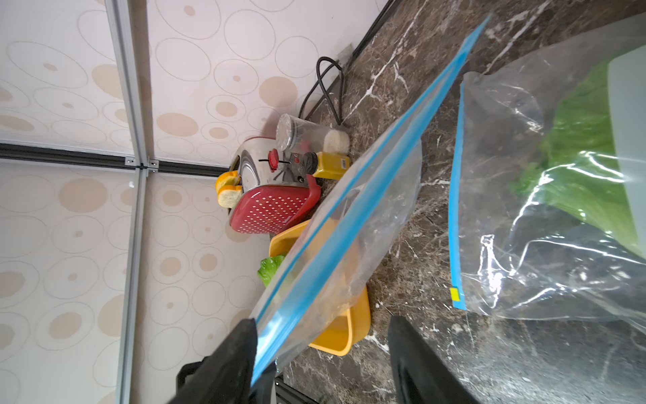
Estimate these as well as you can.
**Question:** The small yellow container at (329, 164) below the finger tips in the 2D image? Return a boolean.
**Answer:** false

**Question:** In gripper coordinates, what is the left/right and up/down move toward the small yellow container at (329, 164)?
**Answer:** 1.3 cm right, 5.9 cm down

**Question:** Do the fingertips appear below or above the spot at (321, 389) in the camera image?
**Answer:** above

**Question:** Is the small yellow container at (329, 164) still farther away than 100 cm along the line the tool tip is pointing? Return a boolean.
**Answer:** false

